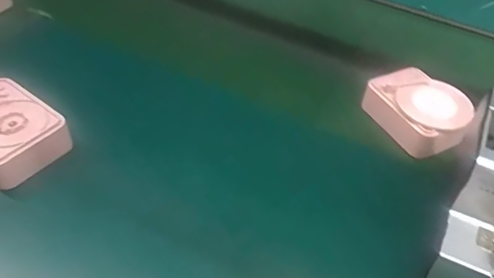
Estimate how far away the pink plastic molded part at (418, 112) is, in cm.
64.5
